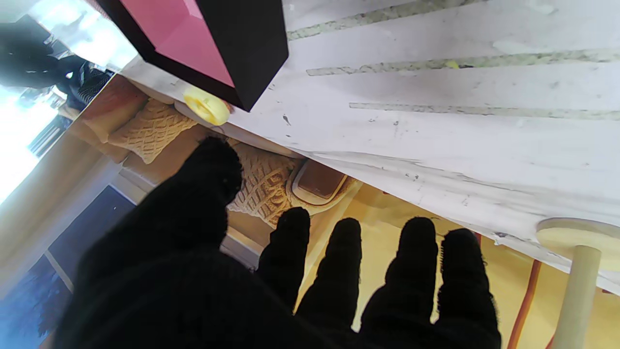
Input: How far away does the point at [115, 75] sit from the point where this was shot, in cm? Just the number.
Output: 84.3
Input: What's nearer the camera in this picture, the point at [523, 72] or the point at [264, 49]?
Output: point at [523, 72]
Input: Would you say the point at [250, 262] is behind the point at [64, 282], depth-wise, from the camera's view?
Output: nope
